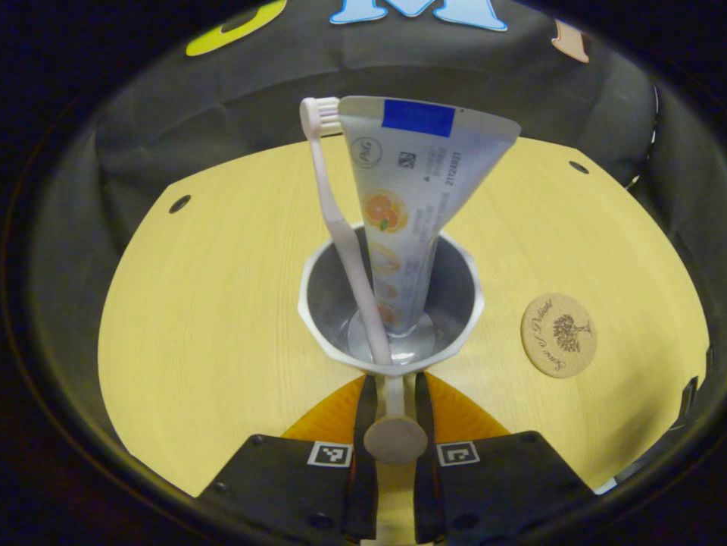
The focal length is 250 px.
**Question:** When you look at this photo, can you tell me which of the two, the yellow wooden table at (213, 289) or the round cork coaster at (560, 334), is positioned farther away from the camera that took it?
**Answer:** yellow wooden table

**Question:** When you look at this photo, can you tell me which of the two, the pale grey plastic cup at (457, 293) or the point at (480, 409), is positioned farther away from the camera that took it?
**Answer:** pale grey plastic cup at (457, 293)

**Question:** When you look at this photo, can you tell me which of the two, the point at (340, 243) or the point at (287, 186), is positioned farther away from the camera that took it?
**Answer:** point at (287, 186)

